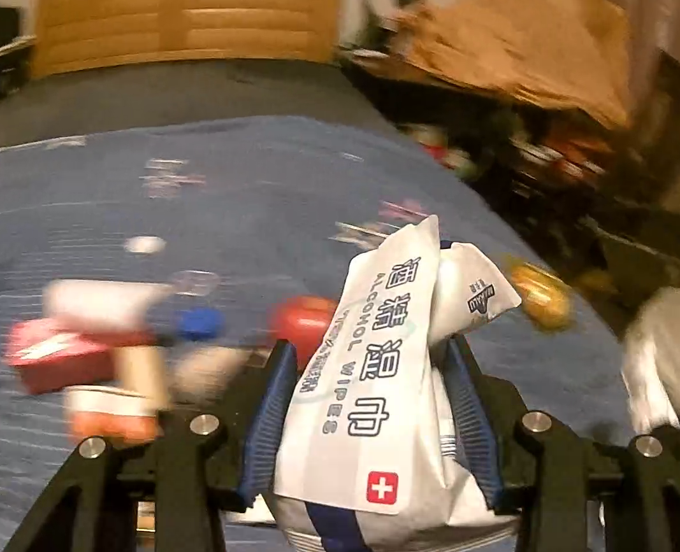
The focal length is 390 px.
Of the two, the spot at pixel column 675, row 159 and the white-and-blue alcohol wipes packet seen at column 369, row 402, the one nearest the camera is the white-and-blue alcohol wipes packet seen at column 369, row 402.
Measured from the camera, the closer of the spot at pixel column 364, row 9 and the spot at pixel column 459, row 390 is the spot at pixel column 459, row 390.
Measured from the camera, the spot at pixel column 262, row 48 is 150.4 cm away.
